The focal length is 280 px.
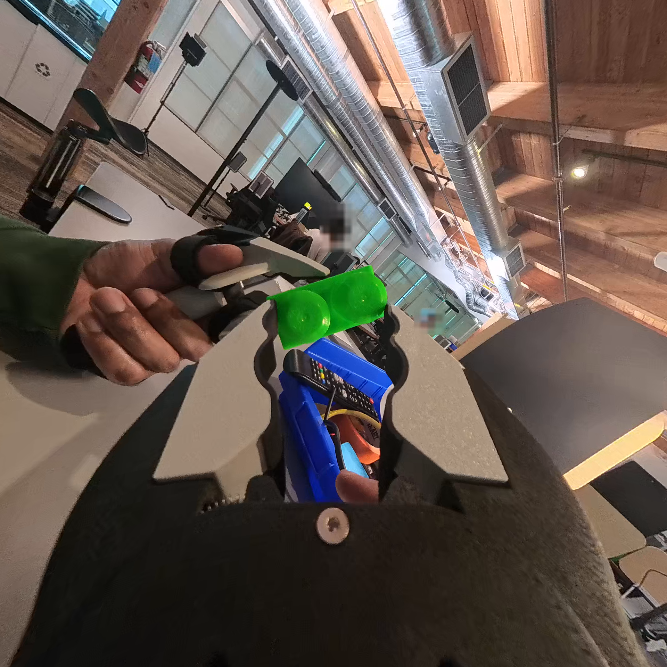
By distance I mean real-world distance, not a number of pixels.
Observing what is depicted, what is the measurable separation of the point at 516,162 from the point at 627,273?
205.6cm

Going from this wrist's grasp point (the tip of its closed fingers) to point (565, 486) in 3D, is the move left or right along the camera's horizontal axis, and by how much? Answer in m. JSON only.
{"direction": "right", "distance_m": 0.053}

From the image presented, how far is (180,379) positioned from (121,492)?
33 mm

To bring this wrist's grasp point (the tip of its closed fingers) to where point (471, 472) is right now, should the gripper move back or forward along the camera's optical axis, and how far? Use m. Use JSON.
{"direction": "back", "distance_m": 0.089}

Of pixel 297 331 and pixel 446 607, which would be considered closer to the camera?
pixel 446 607

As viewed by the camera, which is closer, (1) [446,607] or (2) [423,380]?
(1) [446,607]

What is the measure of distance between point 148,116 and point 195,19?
5.147 feet

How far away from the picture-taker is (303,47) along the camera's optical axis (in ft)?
12.812

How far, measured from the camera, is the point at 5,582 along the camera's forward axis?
119 mm

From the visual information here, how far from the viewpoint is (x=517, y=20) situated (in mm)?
2335

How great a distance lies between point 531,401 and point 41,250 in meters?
0.732

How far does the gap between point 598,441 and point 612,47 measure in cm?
313.9

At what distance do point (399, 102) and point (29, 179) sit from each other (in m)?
4.006

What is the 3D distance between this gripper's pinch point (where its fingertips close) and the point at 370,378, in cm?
32.0

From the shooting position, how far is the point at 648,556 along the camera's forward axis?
126.9cm

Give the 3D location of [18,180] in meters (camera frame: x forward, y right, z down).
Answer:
(1.719, -1.935, -0.938)

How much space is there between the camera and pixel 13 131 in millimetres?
2157

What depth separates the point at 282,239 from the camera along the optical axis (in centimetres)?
257.8

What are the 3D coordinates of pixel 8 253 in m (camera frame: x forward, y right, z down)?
(0.182, -0.211, -0.052)

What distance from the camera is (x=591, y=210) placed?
308.3cm

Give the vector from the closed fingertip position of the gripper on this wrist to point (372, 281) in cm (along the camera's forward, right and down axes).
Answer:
(-0.9, 2.2, -1.1)

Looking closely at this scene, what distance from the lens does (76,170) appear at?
222.5 centimetres

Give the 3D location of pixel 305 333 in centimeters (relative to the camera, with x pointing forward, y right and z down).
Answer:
(13.9, -1.4, 0.0)

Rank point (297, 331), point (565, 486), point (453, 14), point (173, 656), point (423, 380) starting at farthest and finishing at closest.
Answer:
point (453, 14) → point (297, 331) → point (423, 380) → point (565, 486) → point (173, 656)

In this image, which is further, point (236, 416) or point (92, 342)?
point (92, 342)

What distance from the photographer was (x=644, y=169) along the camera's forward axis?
2528mm

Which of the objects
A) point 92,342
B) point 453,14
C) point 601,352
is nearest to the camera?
point 92,342
